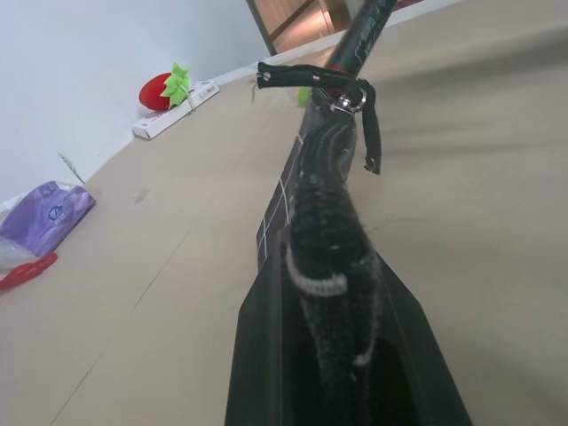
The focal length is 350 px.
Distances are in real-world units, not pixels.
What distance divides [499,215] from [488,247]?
0.078 ft

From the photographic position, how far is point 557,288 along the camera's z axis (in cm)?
14.7

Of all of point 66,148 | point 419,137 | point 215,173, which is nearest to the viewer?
point 419,137

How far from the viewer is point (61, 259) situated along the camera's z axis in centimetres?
41.9

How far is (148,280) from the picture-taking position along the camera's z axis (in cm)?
29.8

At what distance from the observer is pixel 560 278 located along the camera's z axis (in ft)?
0.490

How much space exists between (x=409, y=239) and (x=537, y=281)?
0.065 meters

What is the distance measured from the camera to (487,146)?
23.2cm

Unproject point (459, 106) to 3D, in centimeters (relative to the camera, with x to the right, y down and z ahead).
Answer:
(14.5, -8.9, 28.4)

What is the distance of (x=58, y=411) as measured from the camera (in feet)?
0.749

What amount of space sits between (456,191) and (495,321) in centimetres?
9.2

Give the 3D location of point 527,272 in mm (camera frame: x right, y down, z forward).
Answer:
(113, 26, 158)

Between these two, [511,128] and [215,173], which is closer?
[511,128]

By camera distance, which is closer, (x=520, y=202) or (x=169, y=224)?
(x=520, y=202)

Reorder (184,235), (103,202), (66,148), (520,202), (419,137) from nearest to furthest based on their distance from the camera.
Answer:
(520,202) → (419,137) → (184,235) → (103,202) → (66,148)

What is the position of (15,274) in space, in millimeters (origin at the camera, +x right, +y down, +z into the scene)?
(-320, 72, 413)

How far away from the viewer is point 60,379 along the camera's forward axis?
0.251 meters

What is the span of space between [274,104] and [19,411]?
42.7 centimetres

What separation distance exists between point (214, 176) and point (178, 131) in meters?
0.264

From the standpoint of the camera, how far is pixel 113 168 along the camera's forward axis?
626mm

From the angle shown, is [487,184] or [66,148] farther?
[66,148]

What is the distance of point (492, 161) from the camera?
220 mm

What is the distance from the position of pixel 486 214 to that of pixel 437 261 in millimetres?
41
